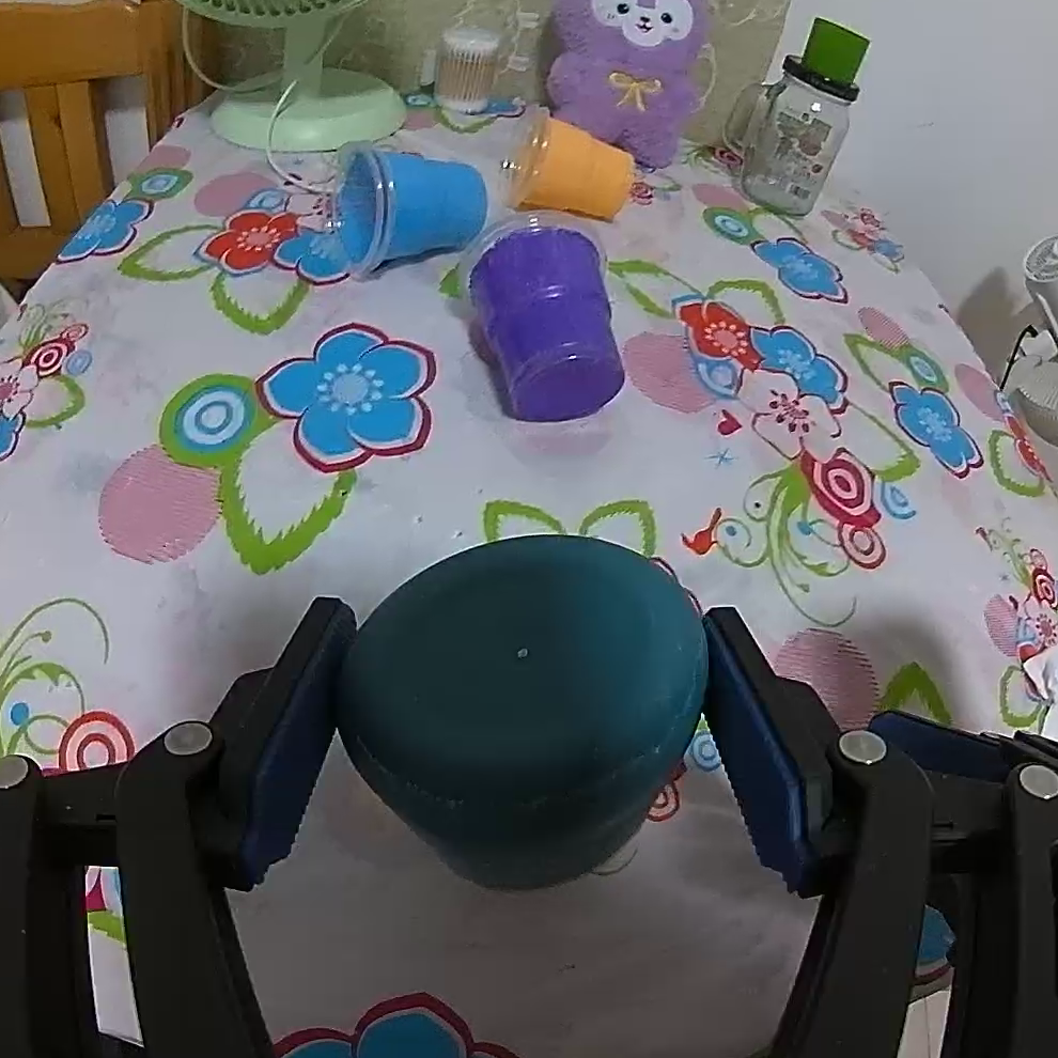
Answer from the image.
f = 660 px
[request] Which of the teal cup at pixel (x=522, y=695) or the orange cup at pixel (x=557, y=169) leaves more empty space between itself and the top of the image?
A) the orange cup
B) the teal cup
[reply] B
[request] Which side of the blue cup at pixel (x=397, y=203) would I tap, left or right as seen in the image, to move it closer to the orange cup at pixel (x=557, y=169)?
A) left
B) right
[reply] A
[request] Would the horizontal pixel coordinate of the centre be smaller than that of the green lid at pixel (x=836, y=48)?
A) no
B) yes
[reply] B
[request] After rotating the picture half a turn, is the green lid on the left or right of the purple cup at pixel (x=533, y=275)?
A) left
B) right
[reply] A
[request] If x runs from the photo's left edge rightward, is the orange cup at pixel (x=557, y=169)'s x minus the blue cup at pixel (x=397, y=203)'s x negative?
A) yes
B) no
[reply] B
[request] Would the lens need a longer focus distance for the teal cup at pixel (x=522, y=695) than for the blue cup at pixel (x=397, y=203)?
A) yes
B) no
[reply] B
